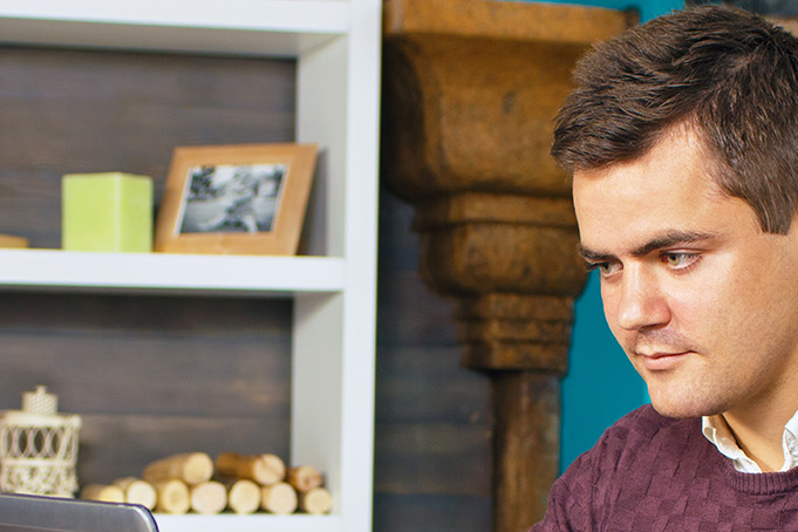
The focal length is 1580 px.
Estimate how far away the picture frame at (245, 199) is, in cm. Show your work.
Endpoints: (162, 198), (309, 198)
Real size: about 26.9 cm
Apparent size = 309 - 162 = 147 px
Depth = focal length * real size / apparent size = 1580 * 26.9 / 147 = 289.1 cm
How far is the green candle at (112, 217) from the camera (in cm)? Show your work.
Endpoints: (61, 212), (153, 212)
Real size: about 16.4 cm
Apparent size = 153 - 61 = 92 px
Depth = focal length * real size / apparent size = 1580 * 16.4 / 92 = 281.7 cm
